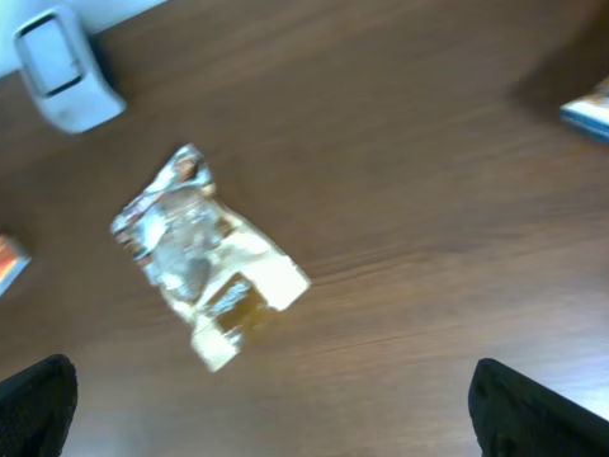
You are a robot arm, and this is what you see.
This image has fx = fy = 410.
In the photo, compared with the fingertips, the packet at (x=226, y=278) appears higher.
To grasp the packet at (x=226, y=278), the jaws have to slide left.
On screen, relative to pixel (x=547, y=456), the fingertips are higher.
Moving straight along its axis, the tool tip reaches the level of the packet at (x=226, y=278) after 0.32 m.
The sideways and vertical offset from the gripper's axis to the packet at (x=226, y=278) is 0.05 m left and 0.17 m down.
